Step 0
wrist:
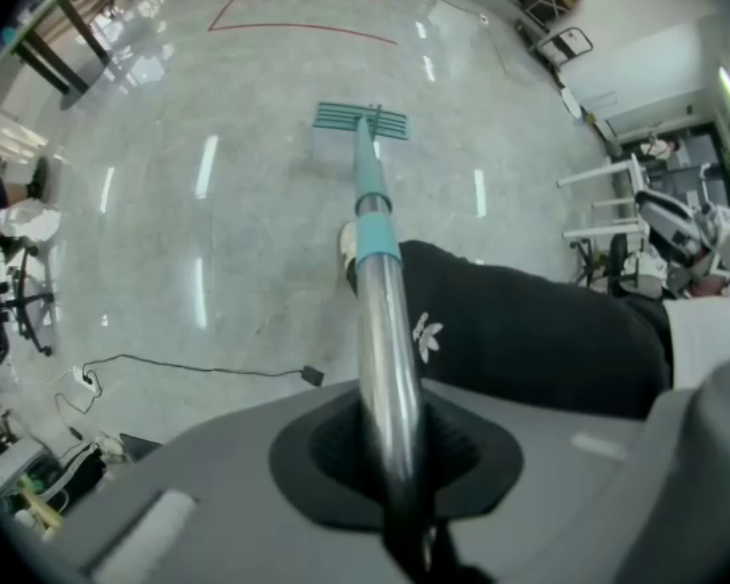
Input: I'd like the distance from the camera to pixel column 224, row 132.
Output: Approx. 0.602 m.
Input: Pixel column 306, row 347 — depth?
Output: Approx. 0.794 m.
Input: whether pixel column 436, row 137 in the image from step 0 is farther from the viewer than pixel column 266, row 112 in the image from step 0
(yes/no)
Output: Yes.
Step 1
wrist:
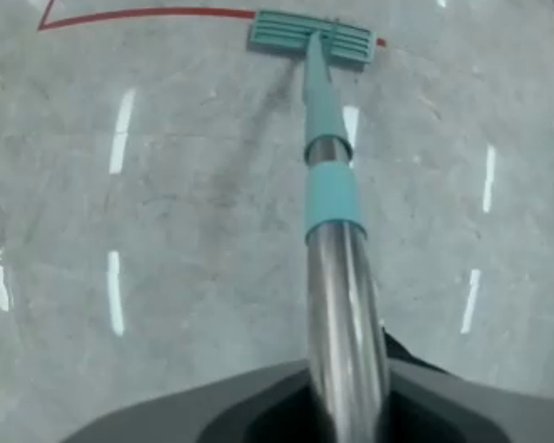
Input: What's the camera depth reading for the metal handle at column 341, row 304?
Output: Approx. 0.078 m.
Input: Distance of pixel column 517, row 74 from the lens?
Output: Approx. 0.655 m.
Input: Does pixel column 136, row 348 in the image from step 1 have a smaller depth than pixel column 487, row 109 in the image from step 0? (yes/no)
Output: Yes.
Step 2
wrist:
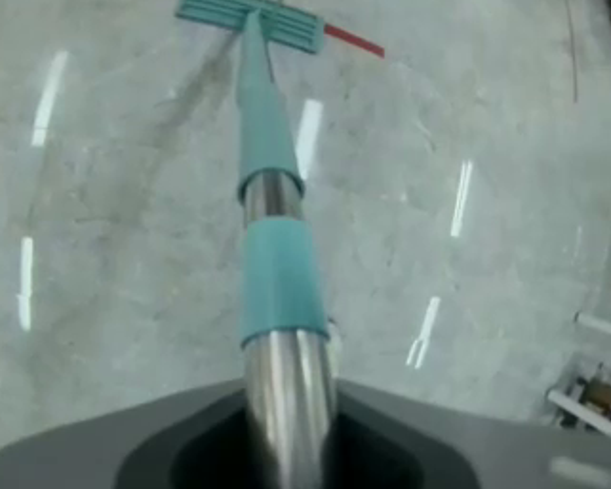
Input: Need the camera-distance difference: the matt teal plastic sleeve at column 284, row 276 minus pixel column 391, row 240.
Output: Approx. -0.655 m.
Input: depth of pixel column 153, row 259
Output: Approx. 0.558 m.
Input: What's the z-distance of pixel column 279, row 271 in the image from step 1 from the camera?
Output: Approx. 0.677 m.
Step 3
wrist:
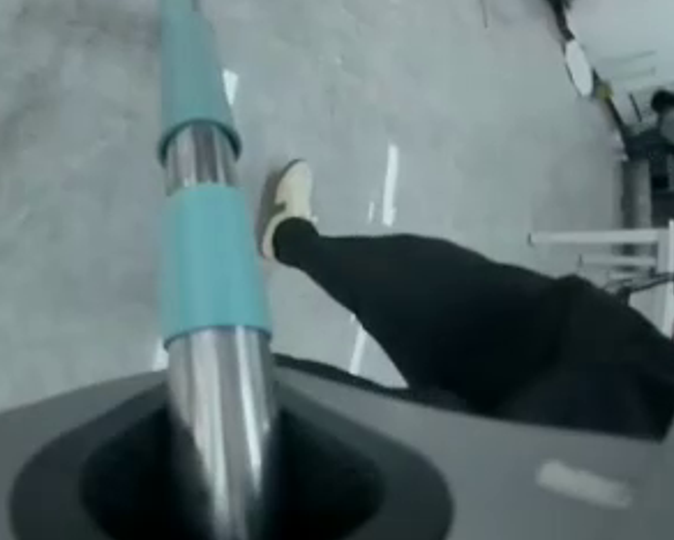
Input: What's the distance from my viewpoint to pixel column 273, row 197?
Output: Approx. 0.866 m.
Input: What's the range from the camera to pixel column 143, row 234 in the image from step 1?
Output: Approx. 0.663 m.
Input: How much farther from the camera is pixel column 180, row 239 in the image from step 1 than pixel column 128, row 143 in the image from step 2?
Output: 0.165 m.
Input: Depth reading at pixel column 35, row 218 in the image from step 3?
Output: Approx. 0.509 m.
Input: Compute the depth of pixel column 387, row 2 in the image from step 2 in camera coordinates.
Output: Approx. 0.633 m.
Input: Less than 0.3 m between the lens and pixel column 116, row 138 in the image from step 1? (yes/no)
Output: No.
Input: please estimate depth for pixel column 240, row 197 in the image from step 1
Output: Approx. 0.664 m.
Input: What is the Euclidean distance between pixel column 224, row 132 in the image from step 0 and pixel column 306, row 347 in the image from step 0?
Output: Approx. 0.967 m.
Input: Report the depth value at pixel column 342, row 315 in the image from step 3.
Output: Approx. 1.050 m.
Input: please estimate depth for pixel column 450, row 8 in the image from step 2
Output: Approx. 0.703 m.
